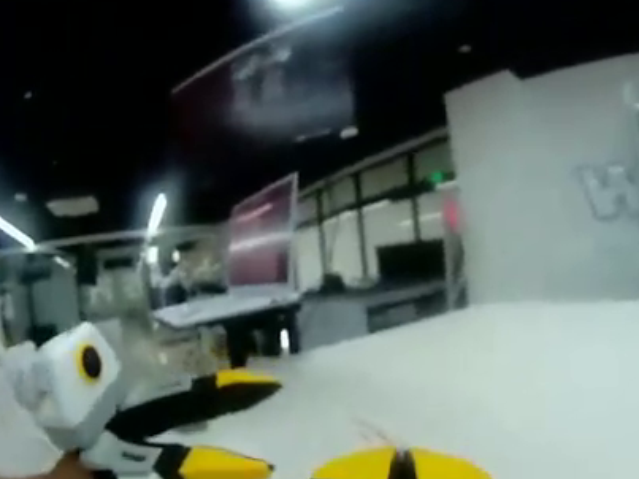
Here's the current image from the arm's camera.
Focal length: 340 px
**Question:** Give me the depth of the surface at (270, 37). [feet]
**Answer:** 2.4ft

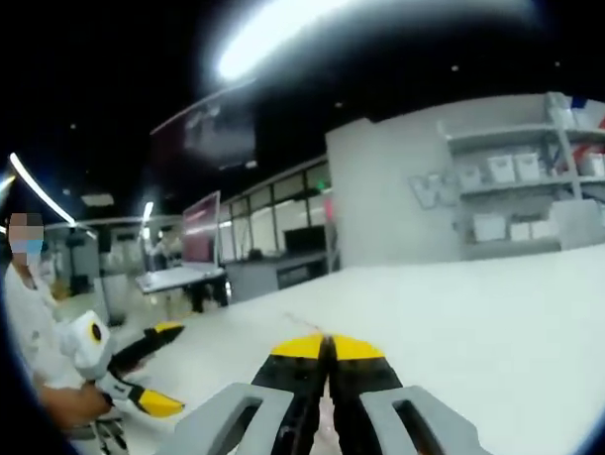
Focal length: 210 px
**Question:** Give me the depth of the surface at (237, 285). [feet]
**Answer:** 8.9ft

